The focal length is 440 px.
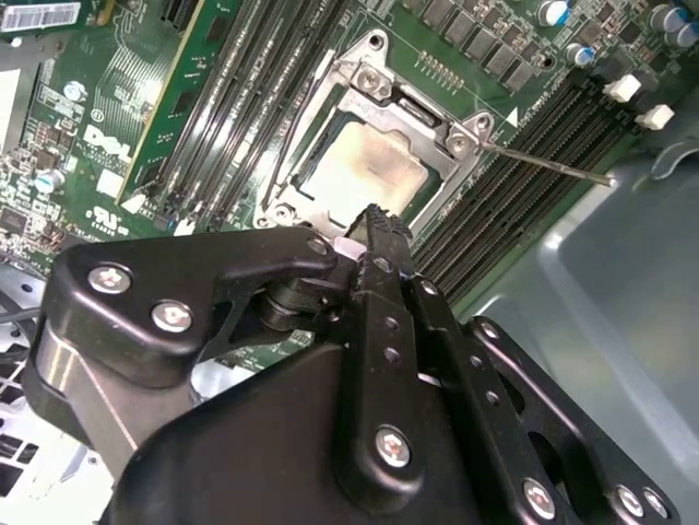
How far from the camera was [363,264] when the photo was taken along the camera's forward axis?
0.392 ft

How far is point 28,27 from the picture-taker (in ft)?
0.39

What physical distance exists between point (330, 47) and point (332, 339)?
0.12 m

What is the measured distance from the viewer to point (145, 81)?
0.17 m

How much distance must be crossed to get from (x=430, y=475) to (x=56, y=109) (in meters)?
0.20

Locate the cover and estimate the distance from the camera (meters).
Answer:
(415, 109), 0.177 meters

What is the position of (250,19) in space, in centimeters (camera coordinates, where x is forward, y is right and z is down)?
(16.1, -3.6, -9.0)

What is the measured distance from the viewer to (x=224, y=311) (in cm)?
9.3

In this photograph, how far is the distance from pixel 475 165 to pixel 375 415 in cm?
15.2

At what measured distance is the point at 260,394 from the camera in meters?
0.07

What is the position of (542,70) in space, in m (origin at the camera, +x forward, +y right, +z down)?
(0.173, 0.078, -0.076)

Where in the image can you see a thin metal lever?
[546,164]

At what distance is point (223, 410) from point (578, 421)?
0.257ft

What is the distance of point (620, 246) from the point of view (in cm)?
17.8

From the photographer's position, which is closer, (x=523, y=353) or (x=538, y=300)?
(x=523, y=353)

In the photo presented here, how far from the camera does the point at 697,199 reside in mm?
158

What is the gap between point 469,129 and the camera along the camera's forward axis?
0.601ft

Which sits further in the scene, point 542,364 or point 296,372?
point 542,364

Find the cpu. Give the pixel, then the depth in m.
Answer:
(366, 168), 0.187 m

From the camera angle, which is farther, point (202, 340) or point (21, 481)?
point (21, 481)
